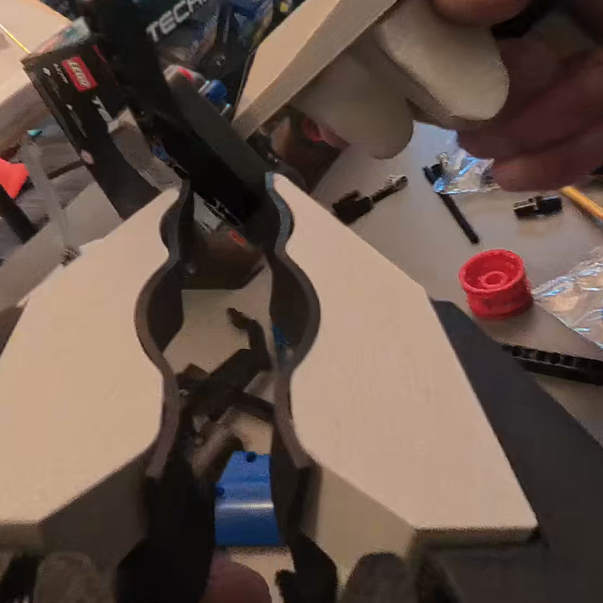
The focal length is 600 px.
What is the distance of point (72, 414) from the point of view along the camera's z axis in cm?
7.4

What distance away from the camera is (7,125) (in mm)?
374

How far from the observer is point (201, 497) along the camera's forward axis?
27.6cm

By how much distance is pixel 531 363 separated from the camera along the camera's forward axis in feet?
0.917

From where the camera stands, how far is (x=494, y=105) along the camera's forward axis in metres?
0.168

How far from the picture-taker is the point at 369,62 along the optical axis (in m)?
0.163

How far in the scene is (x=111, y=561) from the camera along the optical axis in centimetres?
7.4
